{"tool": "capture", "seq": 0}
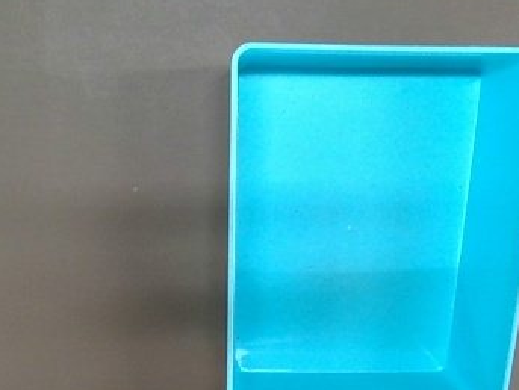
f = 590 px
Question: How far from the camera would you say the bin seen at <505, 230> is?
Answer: approx. 19.8 inches

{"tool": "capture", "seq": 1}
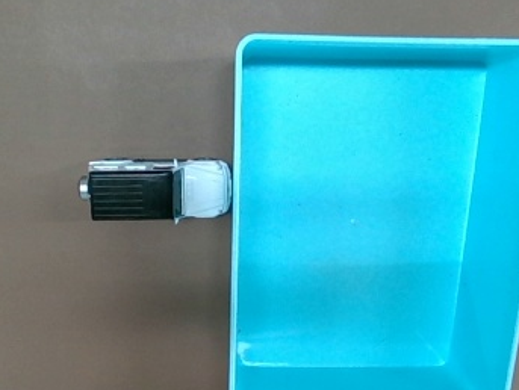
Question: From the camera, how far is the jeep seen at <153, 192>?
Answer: approx. 19.4 inches

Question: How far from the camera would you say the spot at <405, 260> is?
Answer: approx. 22.6 inches

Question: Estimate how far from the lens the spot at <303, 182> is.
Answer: approx. 21.8 inches

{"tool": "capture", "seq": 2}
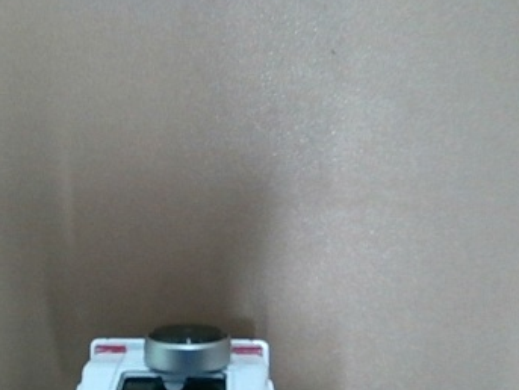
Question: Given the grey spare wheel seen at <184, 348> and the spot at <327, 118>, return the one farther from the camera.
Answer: the spot at <327, 118>

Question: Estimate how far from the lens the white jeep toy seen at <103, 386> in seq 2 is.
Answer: approx. 5.1 inches

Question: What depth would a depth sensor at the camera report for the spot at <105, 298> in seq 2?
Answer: approx. 6.6 inches

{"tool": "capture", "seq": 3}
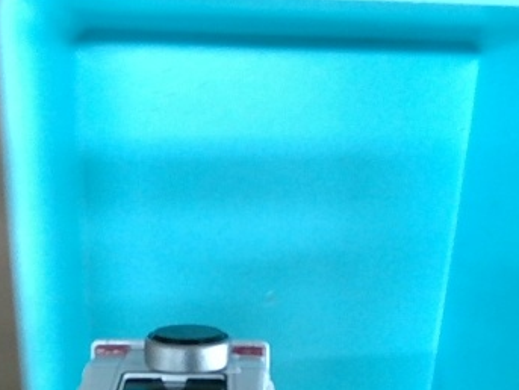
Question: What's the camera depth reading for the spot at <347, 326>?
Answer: approx. 14.2 inches

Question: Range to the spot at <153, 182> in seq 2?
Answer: approx. 6.6 inches

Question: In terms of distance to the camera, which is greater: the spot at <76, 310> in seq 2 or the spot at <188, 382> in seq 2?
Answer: the spot at <76, 310> in seq 2

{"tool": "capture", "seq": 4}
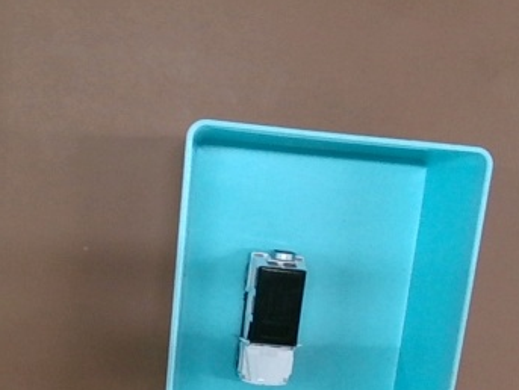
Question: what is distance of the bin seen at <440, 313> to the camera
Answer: approx. 20.3 inches

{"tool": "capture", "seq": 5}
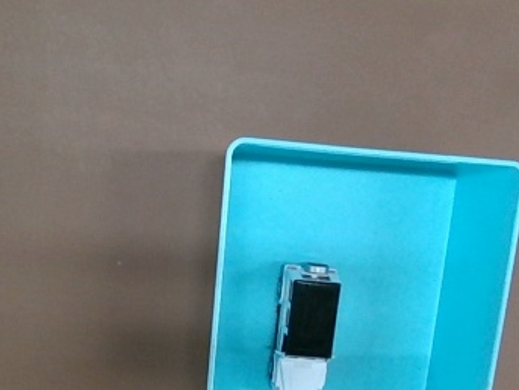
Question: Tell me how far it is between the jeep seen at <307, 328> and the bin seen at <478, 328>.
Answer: approx. 5.8 inches

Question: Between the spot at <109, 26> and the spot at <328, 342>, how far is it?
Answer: approx. 13.5 inches

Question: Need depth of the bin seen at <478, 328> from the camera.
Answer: approx. 20.2 inches

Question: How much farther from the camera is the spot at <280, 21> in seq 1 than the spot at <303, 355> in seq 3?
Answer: 6.5 inches

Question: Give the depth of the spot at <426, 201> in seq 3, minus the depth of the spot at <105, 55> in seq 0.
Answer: -6.6 inches

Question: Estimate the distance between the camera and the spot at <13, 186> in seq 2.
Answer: approx. 6.5 inches

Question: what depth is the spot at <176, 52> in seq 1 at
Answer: approx. 20.6 inches

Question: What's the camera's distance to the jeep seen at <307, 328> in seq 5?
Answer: approx. 20.4 inches

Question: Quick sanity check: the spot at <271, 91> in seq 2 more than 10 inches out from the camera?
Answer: no

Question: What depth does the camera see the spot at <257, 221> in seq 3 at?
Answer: approx. 13.4 inches

